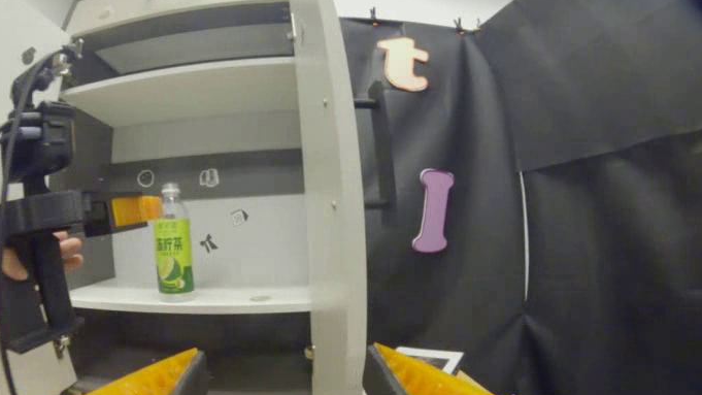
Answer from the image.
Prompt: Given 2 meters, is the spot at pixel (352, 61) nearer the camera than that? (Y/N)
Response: Y.

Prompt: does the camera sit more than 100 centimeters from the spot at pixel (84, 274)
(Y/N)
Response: N.

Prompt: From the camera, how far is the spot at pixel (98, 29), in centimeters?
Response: 43.2 centimeters.

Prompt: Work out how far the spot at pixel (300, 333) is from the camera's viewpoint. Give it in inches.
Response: 30.4 inches.

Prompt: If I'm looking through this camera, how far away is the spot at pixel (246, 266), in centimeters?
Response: 70.6 centimeters.

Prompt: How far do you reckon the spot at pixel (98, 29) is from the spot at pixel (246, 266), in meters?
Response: 0.685 meters.

